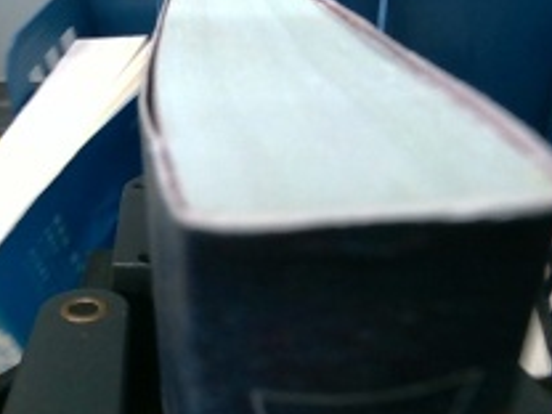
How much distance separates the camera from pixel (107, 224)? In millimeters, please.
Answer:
270 mm
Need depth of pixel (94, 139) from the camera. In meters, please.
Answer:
0.241 m
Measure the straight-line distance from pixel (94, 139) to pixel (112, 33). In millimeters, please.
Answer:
108 mm
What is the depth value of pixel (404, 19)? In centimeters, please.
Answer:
29.1 cm
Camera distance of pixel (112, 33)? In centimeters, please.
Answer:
32.0 cm
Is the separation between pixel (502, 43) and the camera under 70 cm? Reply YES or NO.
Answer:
YES
